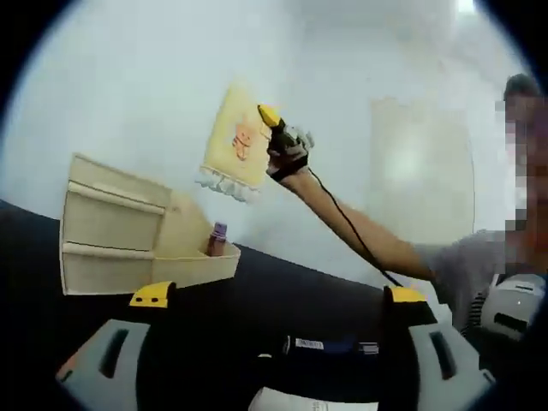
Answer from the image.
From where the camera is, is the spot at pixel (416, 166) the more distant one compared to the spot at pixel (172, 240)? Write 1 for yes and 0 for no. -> 1
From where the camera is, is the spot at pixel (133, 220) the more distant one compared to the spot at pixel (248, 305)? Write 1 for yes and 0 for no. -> 0
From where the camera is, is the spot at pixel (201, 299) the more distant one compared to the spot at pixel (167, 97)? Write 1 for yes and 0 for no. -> 0
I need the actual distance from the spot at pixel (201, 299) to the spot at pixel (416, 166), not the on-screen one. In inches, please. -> 34
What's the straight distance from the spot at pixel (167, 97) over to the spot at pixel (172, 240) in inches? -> 15
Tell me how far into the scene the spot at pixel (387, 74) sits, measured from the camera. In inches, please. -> 29
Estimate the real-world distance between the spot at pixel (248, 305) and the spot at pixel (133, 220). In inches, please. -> 8
